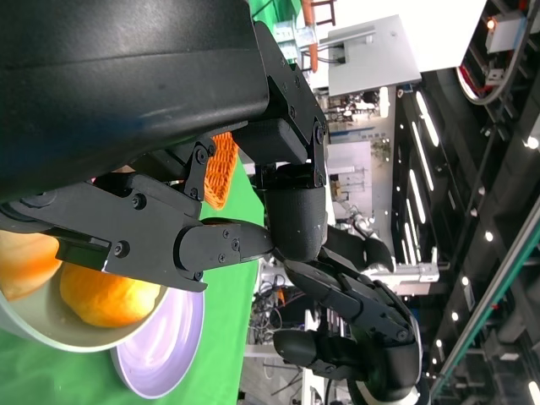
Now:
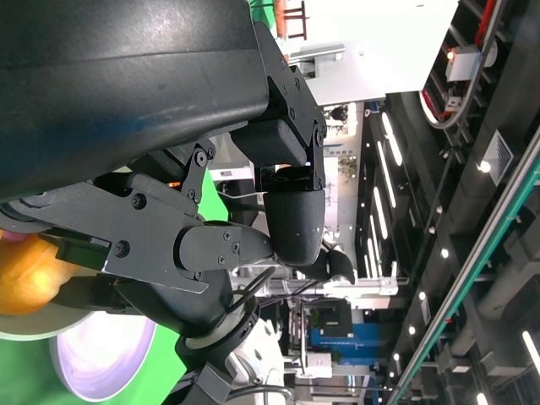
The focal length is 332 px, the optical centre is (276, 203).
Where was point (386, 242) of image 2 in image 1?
[424, 226]
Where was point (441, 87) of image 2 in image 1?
[481, 60]
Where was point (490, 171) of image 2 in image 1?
[538, 147]
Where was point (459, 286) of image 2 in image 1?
[505, 270]
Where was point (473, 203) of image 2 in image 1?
[520, 182]
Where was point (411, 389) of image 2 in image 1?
[455, 376]
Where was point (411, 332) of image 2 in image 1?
[454, 318]
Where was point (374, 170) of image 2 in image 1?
[409, 152]
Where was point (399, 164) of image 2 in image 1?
[436, 145]
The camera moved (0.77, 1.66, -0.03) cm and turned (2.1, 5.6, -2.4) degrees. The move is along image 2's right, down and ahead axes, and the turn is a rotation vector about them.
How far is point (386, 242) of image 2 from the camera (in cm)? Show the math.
Match in image 1: (424, 226)
Lens distortion: small
Without the rotation = (424, 226) rotated by (-2.1, -5.6, 2.4) degrees = (386, 242)
Disparity in x = 386 - 386 = 0 px, too small to triangulate
Estimated depth: about 638.2 cm
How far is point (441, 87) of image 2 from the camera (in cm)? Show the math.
Match in image 1: (481, 60)
Lens distortion: small
Without the rotation = (481, 60) rotated by (-2.1, -5.6, 2.4) degrees = (441, 89)
Disparity in y = 89 - 87 = 2 px, too small to triangulate
Estimated depth: about 490.7 cm
